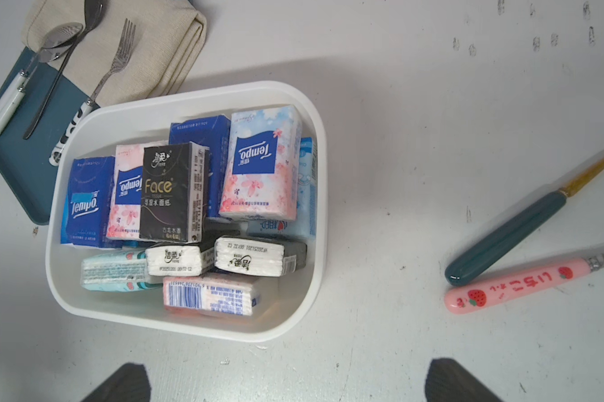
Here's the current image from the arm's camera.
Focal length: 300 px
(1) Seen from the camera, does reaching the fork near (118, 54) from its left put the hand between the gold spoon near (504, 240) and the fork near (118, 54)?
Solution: No
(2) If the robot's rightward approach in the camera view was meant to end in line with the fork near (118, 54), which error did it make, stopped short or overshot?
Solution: Overshot
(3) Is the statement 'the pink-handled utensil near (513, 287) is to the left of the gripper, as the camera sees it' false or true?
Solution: False
